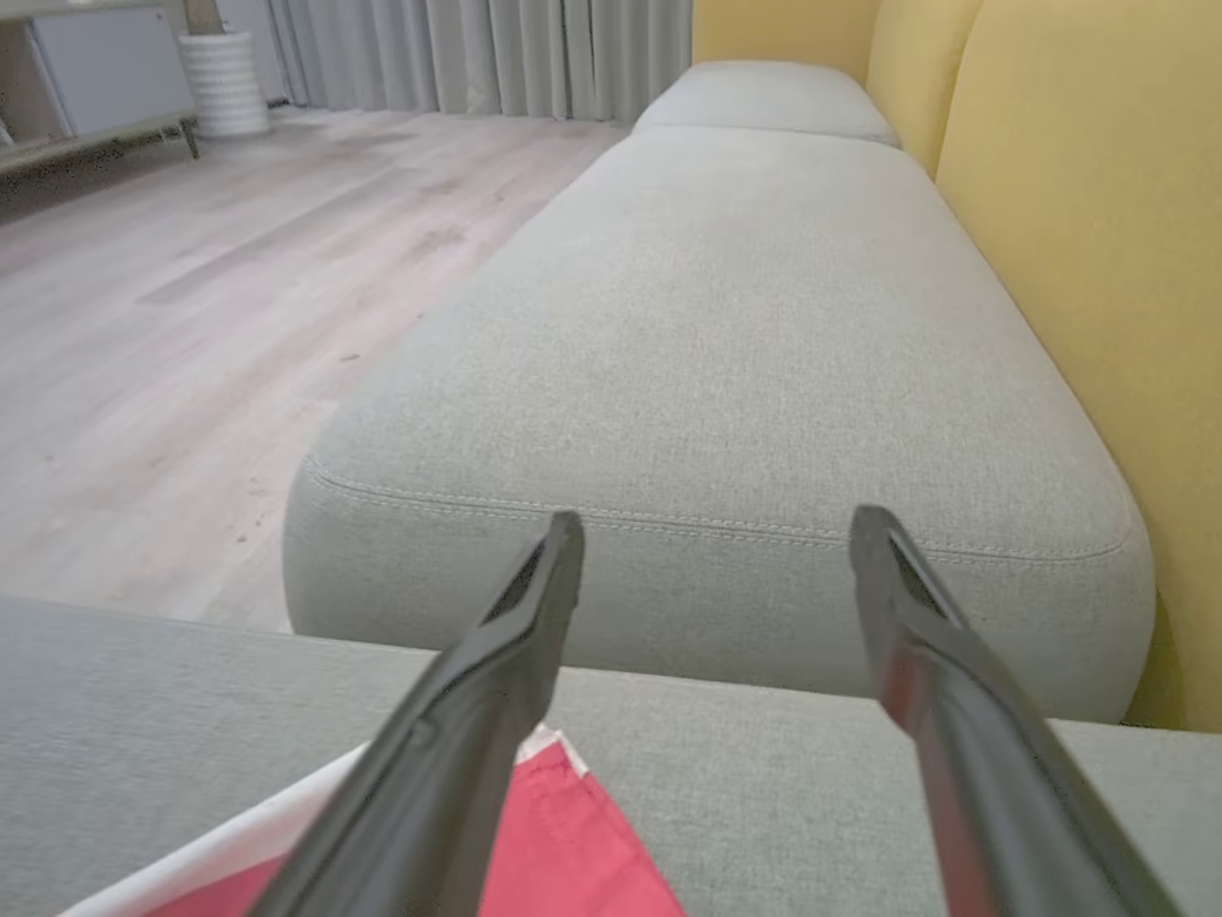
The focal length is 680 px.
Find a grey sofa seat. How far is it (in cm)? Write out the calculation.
Pixel: (734, 357)
Endpoints: (378, 366), (1101, 443)
Span in pixels = sqrt((1101 - 378)^2 + (443 - 366)^2) = 727 px
Real span ≈ 50.7 cm
Depth = focal length * real span / span in pixels = 680 * 50.7 / 727 = 47.4 cm
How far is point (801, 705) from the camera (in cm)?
25.9
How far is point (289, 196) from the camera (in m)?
1.979
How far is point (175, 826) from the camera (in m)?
0.198
